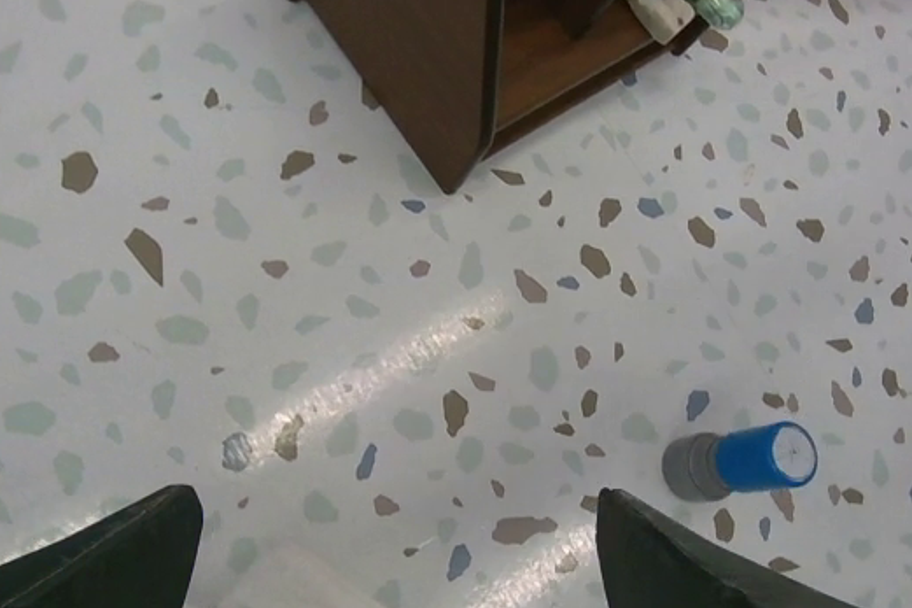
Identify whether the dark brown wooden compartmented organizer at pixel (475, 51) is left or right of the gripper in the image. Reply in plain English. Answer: For alignment with the dark brown wooden compartmented organizer, the direction of travel is right.
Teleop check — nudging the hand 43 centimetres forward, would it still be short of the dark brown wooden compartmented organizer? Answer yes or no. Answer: No.
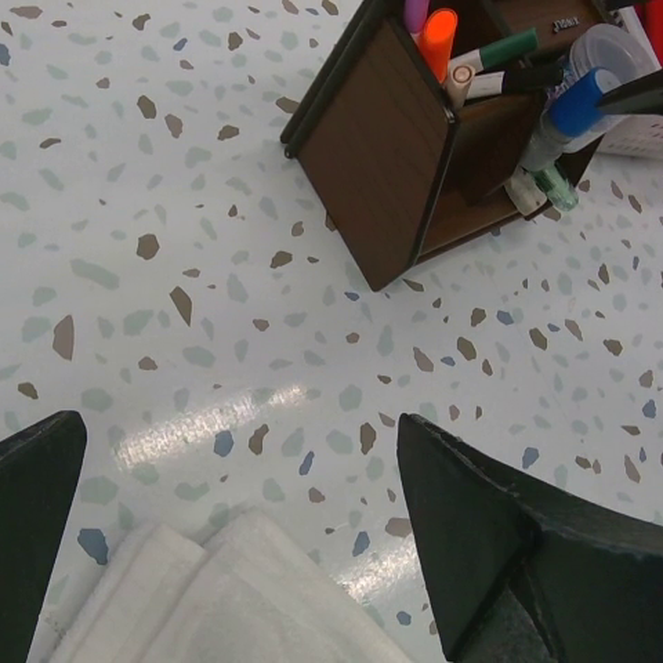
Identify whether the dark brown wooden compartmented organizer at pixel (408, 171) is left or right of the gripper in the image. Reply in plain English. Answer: For alignment with the dark brown wooden compartmented organizer, the direction of travel is right.
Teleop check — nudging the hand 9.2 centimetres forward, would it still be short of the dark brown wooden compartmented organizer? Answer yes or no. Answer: Yes.
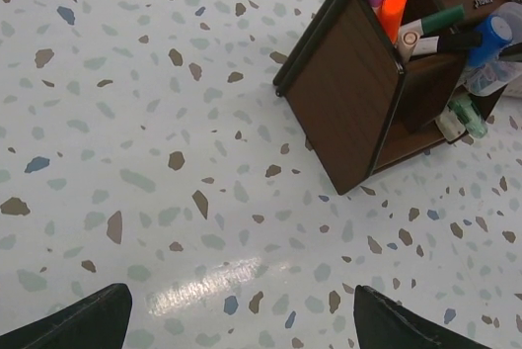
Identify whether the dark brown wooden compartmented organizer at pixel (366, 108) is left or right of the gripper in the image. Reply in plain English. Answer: For alignment with the dark brown wooden compartmented organizer, the direction of travel is right.
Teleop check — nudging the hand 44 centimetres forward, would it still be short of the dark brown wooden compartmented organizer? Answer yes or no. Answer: No.
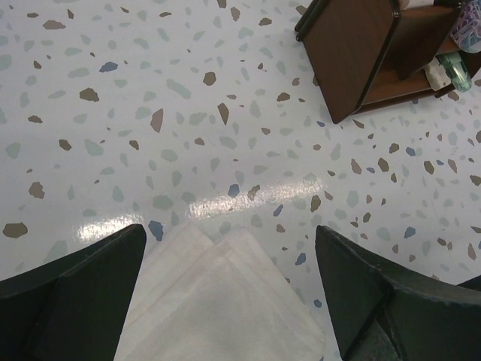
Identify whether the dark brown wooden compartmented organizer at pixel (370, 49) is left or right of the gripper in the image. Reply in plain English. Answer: For alignment with the dark brown wooden compartmented organizer, the direction of travel is right.
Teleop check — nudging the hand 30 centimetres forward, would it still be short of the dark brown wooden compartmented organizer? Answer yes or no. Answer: No.
